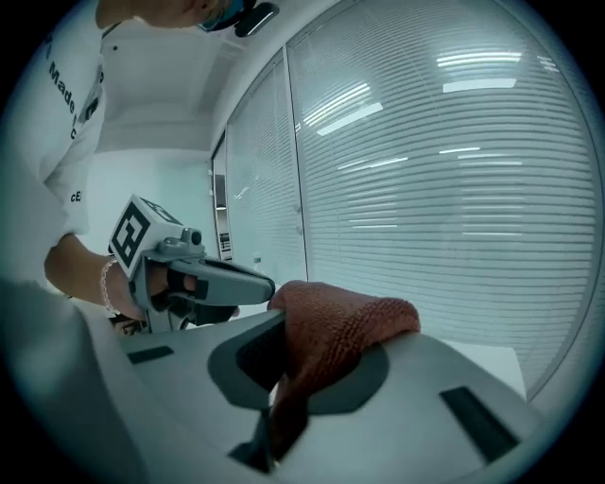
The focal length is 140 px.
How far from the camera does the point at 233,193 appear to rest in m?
1.224

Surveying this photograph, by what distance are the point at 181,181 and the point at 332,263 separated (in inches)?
95.57

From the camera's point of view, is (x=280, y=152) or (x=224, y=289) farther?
(x=280, y=152)

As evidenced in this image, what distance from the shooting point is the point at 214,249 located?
6.843 ft

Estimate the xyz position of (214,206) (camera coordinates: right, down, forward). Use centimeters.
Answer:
(-143.6, -54.3, 203.6)

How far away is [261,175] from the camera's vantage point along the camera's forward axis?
846 millimetres

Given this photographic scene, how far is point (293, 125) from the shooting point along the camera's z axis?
0.582 metres

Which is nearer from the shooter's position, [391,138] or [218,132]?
[391,138]

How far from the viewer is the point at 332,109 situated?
445 mm

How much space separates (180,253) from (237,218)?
3.935ft

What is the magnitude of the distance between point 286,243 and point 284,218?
13.3cm

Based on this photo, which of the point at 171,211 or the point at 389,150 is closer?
the point at 389,150

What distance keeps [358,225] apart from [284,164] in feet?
1.610

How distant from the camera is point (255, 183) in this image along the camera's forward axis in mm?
907

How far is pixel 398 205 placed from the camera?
37.4cm

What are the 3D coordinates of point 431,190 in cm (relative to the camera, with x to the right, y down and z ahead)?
(34.7, -13.6, 29.9)

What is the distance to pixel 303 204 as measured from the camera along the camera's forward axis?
63.3 centimetres

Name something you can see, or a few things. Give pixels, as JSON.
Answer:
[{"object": "cloth", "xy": [332, 326]}]
